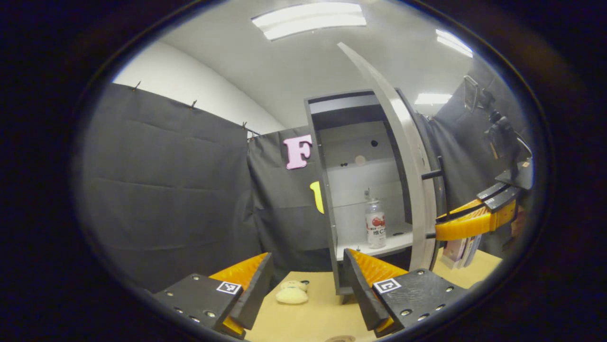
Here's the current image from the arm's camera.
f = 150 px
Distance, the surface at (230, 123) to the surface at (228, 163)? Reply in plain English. Best guess: 46.6 cm.
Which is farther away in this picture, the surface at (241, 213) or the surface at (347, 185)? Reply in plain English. The surface at (241, 213) is the farther one.
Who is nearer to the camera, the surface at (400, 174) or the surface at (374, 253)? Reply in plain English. That's the surface at (374, 253).
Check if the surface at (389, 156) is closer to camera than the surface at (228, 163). yep
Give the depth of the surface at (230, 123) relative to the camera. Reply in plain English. The depth is 121.8 cm.
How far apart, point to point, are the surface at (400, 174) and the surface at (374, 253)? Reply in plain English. I'd say 46.3 cm.
